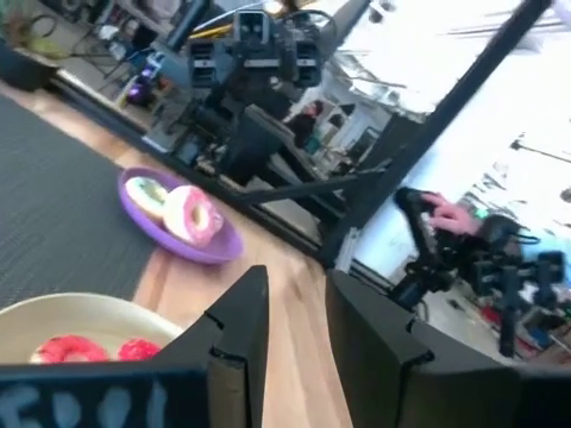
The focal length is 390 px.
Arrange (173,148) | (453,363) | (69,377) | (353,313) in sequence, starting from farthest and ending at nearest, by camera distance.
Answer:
(173,148) > (353,313) > (453,363) > (69,377)

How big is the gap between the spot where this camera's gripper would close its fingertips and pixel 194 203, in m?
0.421

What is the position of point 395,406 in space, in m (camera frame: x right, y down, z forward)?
(0.019, 0.034, 0.068)

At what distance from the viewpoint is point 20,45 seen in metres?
0.568

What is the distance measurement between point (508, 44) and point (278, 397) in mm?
757

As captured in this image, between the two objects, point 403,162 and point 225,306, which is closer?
point 225,306

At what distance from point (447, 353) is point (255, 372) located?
0.112 feet

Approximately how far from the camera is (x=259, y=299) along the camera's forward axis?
0.083 m

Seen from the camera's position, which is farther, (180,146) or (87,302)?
(180,146)

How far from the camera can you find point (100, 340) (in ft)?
0.834

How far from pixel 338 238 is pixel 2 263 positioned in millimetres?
660

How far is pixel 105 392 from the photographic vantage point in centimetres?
3.4

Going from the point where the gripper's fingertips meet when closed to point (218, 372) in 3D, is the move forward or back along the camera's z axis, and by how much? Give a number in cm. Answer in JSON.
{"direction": "back", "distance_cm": 6.9}

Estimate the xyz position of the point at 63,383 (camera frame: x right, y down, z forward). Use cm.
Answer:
(-2.0, 1.5, 3.4)

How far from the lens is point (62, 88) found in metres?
0.637

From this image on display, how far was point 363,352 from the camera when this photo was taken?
81 millimetres

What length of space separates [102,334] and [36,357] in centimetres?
4.8

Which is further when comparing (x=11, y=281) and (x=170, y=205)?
(x=170, y=205)

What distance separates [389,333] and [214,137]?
71.6 centimetres

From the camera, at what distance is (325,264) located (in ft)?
2.499

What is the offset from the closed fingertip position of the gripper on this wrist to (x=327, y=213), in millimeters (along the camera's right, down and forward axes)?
(90, -21, 773)

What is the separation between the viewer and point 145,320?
11.36 inches

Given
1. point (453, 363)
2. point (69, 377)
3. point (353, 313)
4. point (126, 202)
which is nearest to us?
point (69, 377)

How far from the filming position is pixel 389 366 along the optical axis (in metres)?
0.069

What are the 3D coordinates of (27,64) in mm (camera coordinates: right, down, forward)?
(-390, -226, 562)

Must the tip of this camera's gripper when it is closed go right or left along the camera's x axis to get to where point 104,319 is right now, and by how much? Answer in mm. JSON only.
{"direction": "left", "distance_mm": 134}

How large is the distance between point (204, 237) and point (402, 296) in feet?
1.902
